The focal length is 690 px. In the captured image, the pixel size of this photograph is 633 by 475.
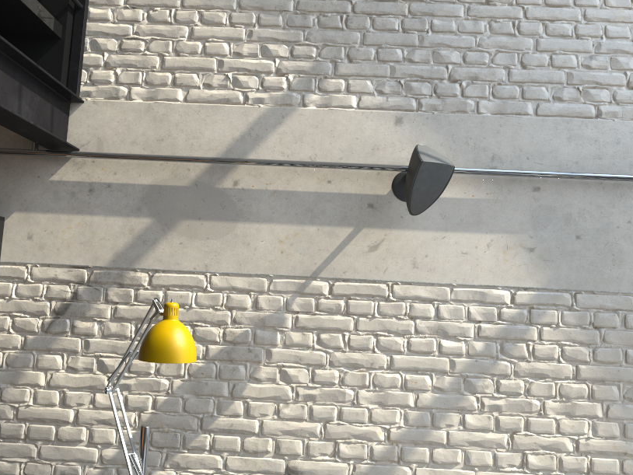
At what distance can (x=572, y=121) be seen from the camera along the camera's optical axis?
3.14m

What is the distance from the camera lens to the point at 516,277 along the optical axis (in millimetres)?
3095

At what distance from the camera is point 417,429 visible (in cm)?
305

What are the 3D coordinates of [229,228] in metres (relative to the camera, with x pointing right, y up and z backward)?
(-0.39, 0.04, -3.13)

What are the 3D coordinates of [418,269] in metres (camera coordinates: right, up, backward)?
(0.46, -0.14, -3.10)

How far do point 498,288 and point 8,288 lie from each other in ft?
7.23

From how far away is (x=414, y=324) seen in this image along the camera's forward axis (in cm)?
309

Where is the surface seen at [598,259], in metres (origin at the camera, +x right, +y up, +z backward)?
(1.25, -0.09, -3.10)

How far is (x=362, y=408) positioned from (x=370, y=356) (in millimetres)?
226

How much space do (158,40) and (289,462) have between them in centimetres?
202

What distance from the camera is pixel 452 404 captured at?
10.0 ft

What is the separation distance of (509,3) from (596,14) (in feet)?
1.31

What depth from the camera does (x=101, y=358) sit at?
3.09m

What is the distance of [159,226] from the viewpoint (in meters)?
3.13

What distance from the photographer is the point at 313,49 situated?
10.4 feet

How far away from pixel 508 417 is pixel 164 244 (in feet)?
5.55

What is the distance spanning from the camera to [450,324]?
308cm

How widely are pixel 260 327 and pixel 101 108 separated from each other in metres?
1.26
